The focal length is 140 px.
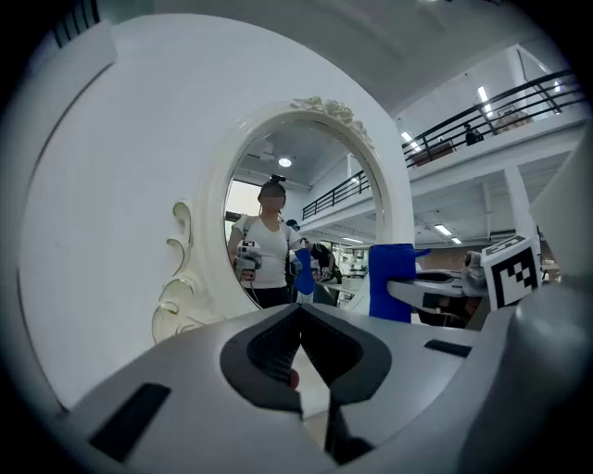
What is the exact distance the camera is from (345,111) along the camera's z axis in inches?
13.34

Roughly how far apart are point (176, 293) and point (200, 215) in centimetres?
14.2

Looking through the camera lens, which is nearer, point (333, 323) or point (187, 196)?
point (333, 323)

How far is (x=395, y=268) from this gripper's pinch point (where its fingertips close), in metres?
0.14

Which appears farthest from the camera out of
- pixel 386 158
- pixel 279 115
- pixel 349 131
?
pixel 386 158

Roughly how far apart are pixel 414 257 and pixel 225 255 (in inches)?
11.54

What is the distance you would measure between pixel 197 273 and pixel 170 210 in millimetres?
120

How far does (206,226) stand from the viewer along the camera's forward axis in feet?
0.68

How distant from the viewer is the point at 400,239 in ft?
1.48

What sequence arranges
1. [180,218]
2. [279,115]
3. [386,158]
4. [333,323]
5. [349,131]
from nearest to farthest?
[333,323], [180,218], [279,115], [349,131], [386,158]

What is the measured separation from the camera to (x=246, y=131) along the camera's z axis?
0.795 feet

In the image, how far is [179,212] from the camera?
0.19 meters

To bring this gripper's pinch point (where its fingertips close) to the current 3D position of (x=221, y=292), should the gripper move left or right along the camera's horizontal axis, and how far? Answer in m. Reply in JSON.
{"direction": "left", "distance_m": 0.137}

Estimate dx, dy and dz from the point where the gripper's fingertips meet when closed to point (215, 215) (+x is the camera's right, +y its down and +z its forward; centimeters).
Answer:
(-14.7, -8.7, 10.5)

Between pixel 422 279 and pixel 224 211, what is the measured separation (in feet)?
1.13

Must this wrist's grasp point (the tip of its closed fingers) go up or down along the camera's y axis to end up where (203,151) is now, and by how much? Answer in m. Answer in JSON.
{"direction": "up", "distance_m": 0.215}

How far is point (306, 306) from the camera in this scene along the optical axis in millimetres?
101

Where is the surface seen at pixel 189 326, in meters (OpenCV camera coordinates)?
(-0.184, 0.155, 0.177)

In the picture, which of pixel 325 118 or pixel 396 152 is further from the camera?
pixel 396 152

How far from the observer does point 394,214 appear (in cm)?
40.7

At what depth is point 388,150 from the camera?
507mm

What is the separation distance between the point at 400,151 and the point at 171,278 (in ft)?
3.38

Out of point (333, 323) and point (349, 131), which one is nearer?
point (333, 323)

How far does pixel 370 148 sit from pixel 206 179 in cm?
47.2

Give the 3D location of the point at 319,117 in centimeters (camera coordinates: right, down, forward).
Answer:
(6.2, -34.6, 33.6)

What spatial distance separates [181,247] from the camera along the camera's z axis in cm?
19.3

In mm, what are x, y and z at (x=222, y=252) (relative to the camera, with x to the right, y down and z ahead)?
(-128, 29, 222)
